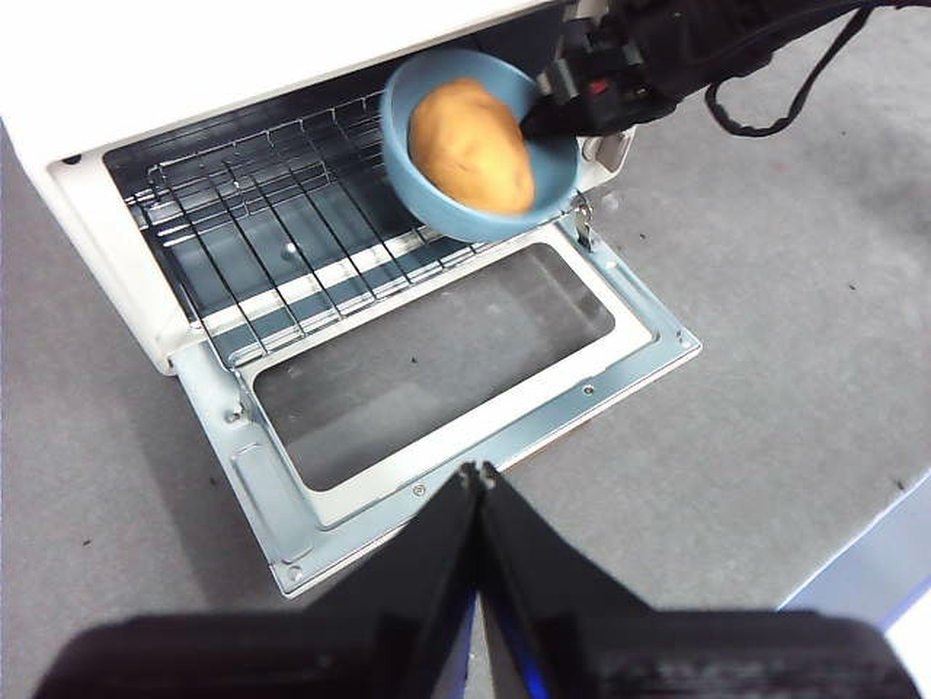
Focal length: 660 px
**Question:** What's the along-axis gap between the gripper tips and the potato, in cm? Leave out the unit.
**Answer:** 30.3

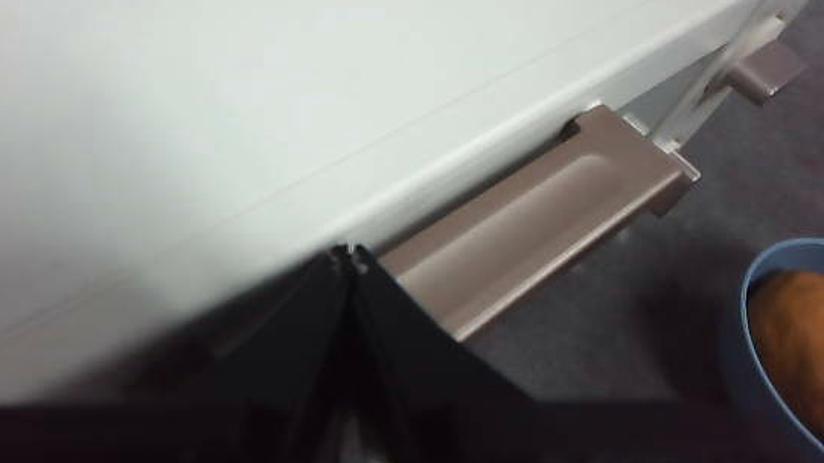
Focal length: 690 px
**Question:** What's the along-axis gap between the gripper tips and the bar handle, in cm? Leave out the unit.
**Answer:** 3.5

